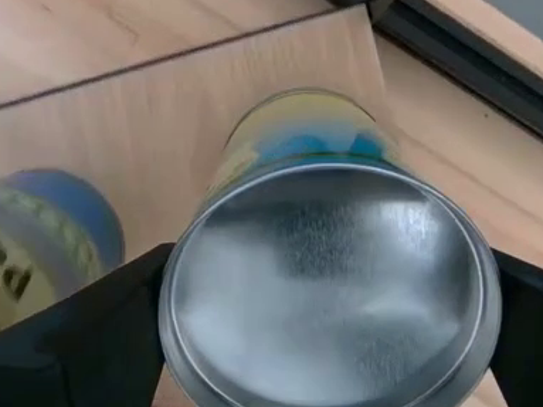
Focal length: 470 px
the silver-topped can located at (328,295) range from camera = 10 cm.
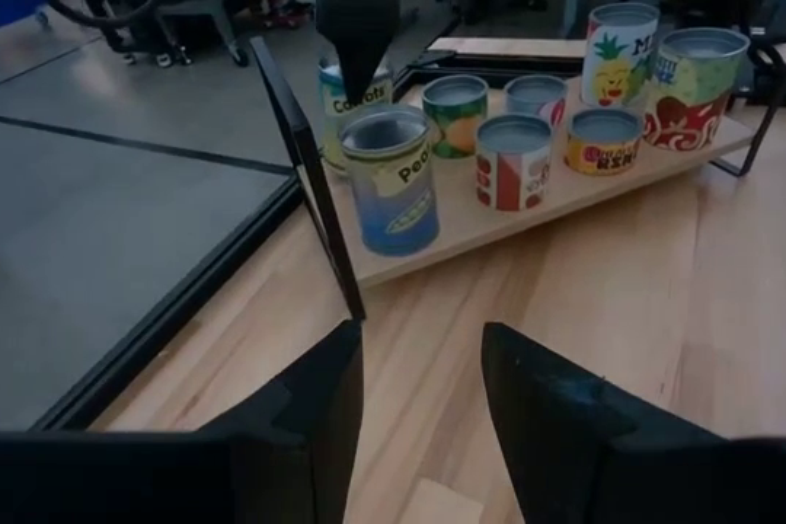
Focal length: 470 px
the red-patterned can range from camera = 38 cm.
